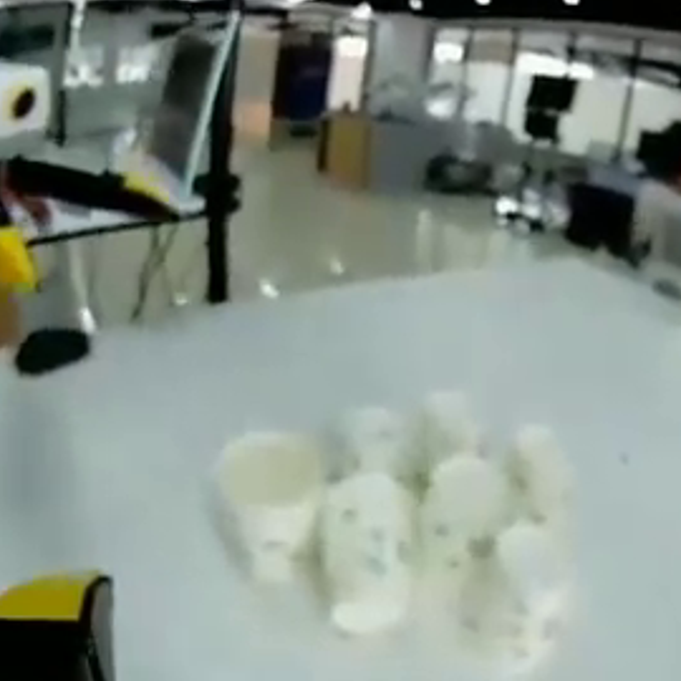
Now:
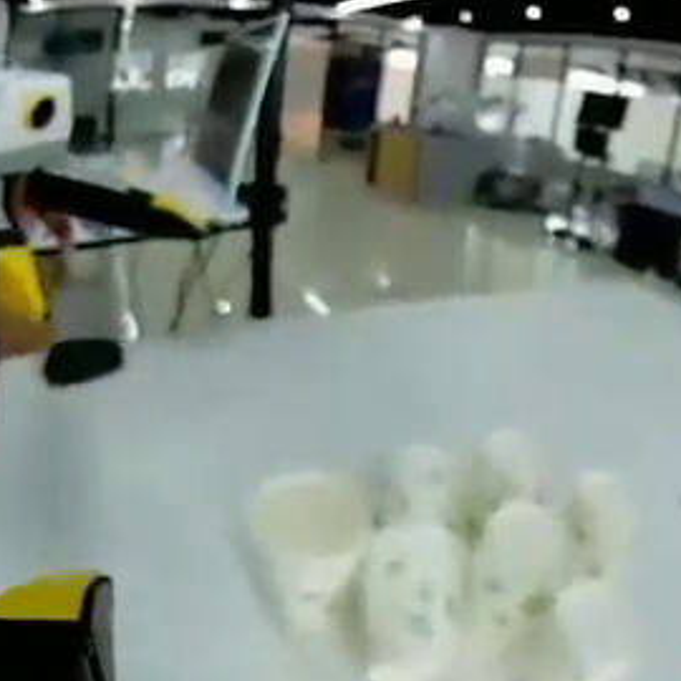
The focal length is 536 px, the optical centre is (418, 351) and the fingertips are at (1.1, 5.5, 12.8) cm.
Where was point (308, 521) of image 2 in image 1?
[268, 476]
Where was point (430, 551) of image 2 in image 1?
[380, 500]
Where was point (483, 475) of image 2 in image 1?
[429, 434]
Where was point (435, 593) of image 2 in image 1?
[386, 535]
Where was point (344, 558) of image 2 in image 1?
[301, 508]
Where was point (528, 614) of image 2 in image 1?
[476, 557]
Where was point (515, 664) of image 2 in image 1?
[465, 602]
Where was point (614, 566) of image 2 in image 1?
[554, 513]
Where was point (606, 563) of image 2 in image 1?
[546, 511]
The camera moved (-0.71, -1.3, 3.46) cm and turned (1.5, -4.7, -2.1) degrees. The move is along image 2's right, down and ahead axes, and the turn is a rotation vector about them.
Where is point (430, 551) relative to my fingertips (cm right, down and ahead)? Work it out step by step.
Same point in image 1: (380, 500)
Lens distortion: too large to triangulate
Estimated depth ≈ 29.8 cm
Right of the camera ≈ 0.7 cm
Down from the camera ≈ 11.7 cm
From the fingertips = (right, down, depth) - fingertips = (0.7, 11.7, 29.8) - (1.1, 5.5, 12.8) = (-0.4, 6.2, 17.0) cm
Would closing now pinch that exact spot? no
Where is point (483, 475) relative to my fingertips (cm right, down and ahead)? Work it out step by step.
Same point in image 1: (429, 434)
Lens distortion: too large to triangulate
Estimated depth ≈ 36.4 cm
Right of the camera ≈ 4.5 cm
Down from the camera ≈ 8.6 cm
From the fingertips = (right, down, depth) - fingertips = (4.5, 8.6, 36.4) - (1.1, 5.5, 12.8) = (3.4, 3.1, 23.6) cm
Would closing now pinch that exact spot? no
